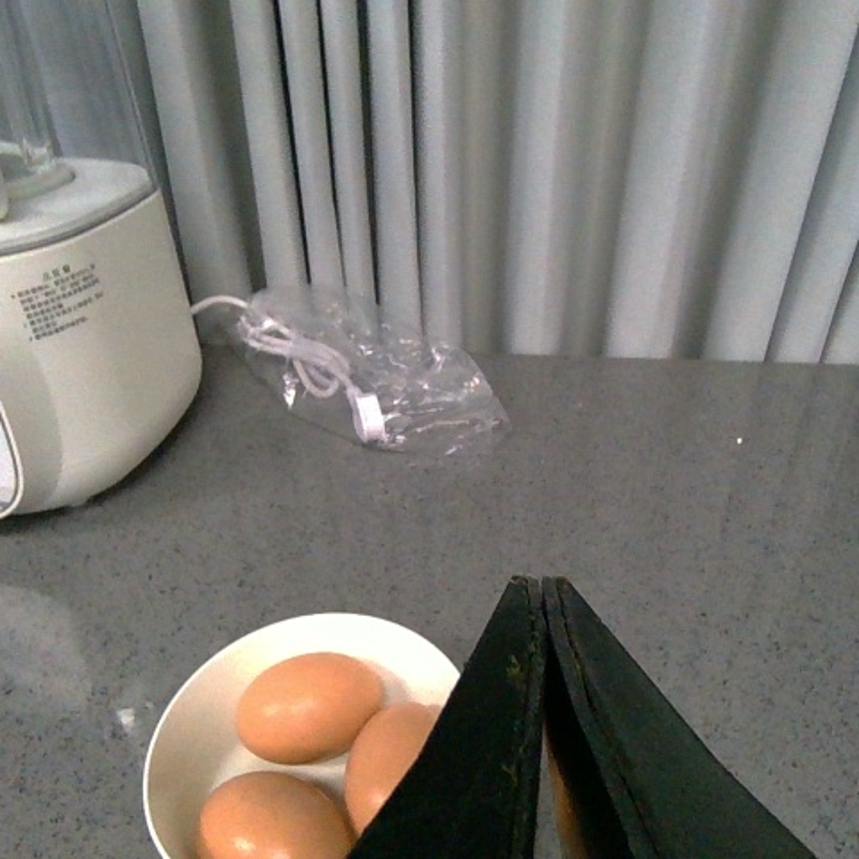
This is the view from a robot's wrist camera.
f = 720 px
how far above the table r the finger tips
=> 202mm.
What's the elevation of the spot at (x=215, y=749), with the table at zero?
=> 22mm.
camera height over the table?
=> 274mm.
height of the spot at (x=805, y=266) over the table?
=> 83mm.
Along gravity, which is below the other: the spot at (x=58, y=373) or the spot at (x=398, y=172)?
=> The spot at (x=58, y=373).
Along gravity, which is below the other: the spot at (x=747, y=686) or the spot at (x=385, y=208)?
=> The spot at (x=747, y=686).
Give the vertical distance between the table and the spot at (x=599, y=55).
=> 235mm.
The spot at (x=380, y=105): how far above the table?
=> 204mm.
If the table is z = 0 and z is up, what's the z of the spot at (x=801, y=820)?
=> 0mm.
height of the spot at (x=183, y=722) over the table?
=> 40mm.
